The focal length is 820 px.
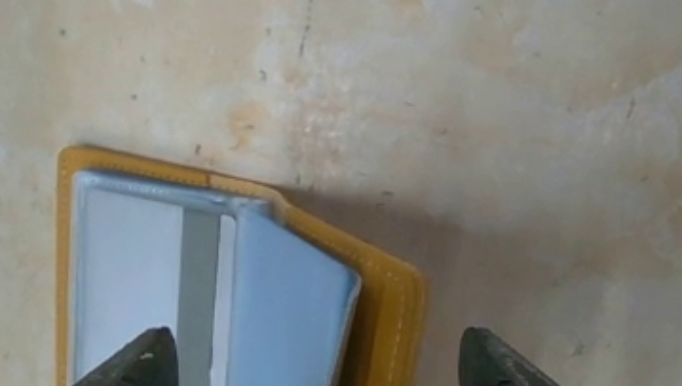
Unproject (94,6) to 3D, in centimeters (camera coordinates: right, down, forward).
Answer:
(-7.7, -5.8, 25.8)

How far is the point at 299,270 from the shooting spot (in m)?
0.189

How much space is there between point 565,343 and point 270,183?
0.299ft

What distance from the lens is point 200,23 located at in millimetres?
240

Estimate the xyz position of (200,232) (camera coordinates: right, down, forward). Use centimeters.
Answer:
(-4.0, 1.2, 23.5)

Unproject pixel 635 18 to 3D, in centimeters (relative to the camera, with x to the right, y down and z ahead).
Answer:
(6.5, -3.8, 18.2)

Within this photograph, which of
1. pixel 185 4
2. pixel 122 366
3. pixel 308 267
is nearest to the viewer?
pixel 122 366

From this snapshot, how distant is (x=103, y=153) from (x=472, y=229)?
4.78 inches

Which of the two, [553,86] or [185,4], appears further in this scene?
[185,4]

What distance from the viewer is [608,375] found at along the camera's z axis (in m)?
0.193

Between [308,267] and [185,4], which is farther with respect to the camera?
[185,4]

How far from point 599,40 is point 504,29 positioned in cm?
2.2

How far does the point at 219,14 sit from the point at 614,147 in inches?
4.55

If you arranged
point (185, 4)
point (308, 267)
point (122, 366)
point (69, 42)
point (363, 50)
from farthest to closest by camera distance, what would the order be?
point (69, 42) → point (185, 4) → point (363, 50) → point (308, 267) → point (122, 366)

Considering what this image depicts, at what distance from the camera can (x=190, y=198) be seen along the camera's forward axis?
237mm

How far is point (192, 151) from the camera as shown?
0.806 ft

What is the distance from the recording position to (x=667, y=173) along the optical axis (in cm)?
18.2

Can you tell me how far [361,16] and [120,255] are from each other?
104 millimetres

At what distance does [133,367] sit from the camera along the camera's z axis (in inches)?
4.59

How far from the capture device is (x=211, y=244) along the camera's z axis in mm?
234

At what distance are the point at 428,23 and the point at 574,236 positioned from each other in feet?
0.207

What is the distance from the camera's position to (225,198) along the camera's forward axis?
23.3 cm
